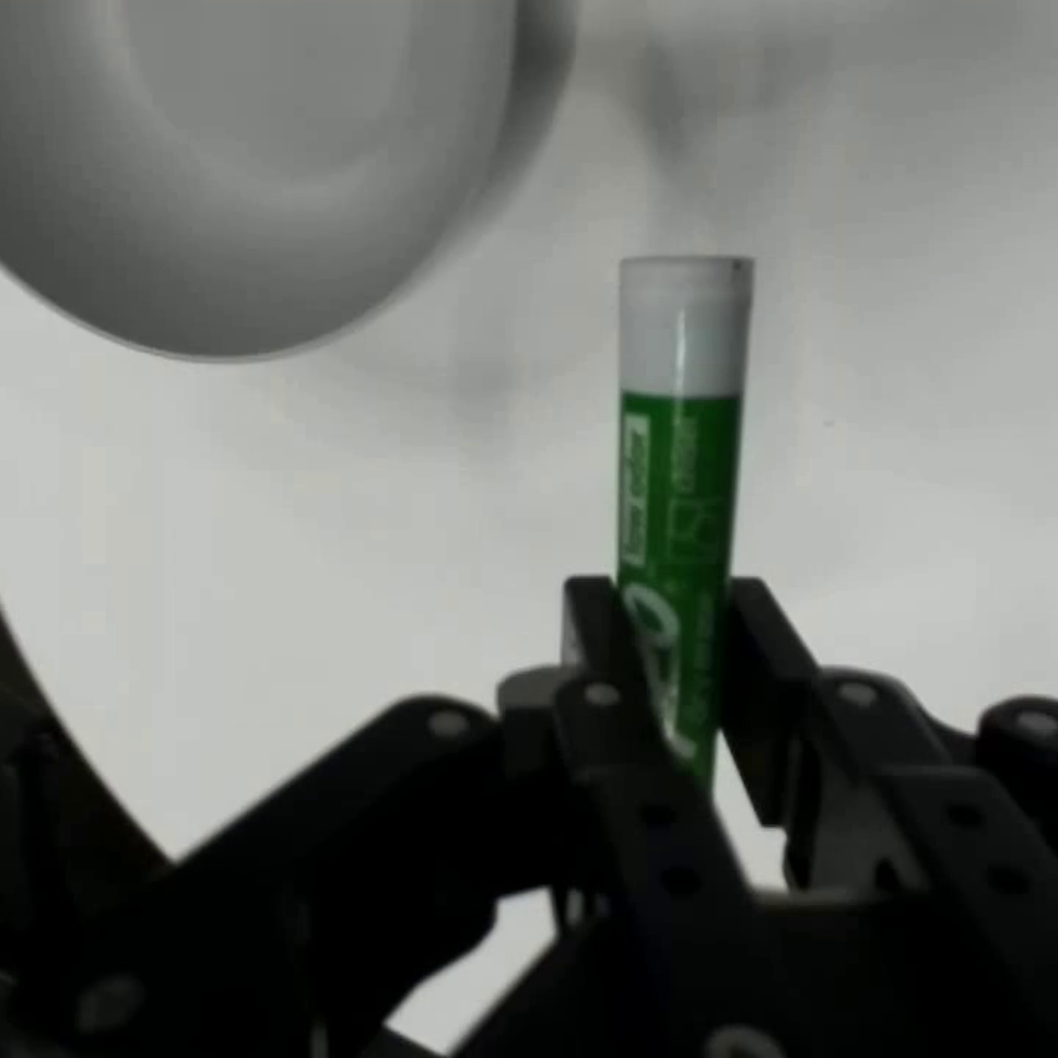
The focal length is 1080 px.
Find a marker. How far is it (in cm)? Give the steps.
Location: (681, 484)
Endpoints: (618, 523), (734, 525)
Size in the image = sqrt((734 - 618)**2 + (525 - 523)**2) = 116 px
Physical size ~ 1.6 cm
Depth = focal length * physical size / size in the image = 1080 * 1.6 / 116 = 14.9 cm
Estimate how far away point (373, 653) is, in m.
0.420
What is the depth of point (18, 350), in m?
0.407
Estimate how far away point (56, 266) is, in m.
0.328
